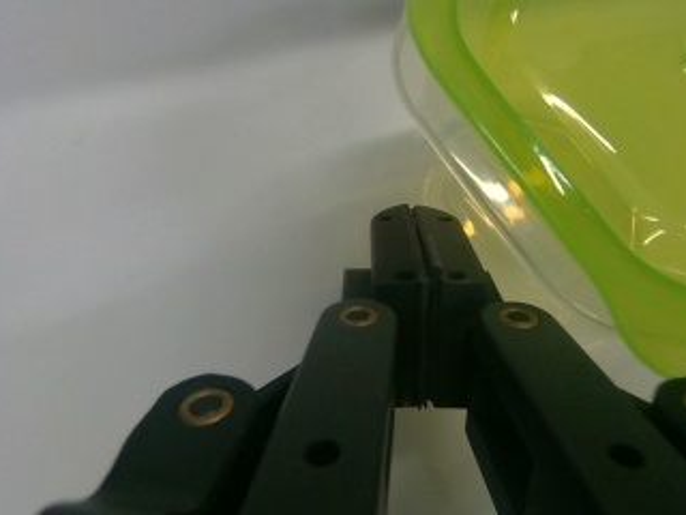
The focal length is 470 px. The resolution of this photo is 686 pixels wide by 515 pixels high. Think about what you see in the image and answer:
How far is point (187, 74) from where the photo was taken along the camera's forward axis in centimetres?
12.9

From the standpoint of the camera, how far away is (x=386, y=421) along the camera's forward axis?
0.183ft

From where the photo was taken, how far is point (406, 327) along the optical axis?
0.081 meters

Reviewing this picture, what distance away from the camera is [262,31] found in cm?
13.8

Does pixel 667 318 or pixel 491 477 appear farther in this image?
pixel 667 318

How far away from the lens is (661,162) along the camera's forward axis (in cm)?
14.8

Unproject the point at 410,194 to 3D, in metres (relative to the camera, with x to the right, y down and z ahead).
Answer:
(0.017, -0.016, 0.118)

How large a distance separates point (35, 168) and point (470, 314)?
0.104 meters

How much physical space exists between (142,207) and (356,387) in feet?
0.254

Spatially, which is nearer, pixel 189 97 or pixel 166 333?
pixel 166 333

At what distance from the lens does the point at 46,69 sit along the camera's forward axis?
123 millimetres

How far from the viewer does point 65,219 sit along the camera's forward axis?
0.110m

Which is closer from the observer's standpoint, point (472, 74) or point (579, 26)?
point (472, 74)

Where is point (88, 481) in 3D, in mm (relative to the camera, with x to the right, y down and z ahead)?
(-48, 43, 91)

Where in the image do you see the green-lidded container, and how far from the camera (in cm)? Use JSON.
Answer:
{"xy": [652, 162], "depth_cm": 14.8}

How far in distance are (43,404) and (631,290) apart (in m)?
0.134

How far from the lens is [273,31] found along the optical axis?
139 mm

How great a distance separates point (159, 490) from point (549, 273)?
0.322 ft
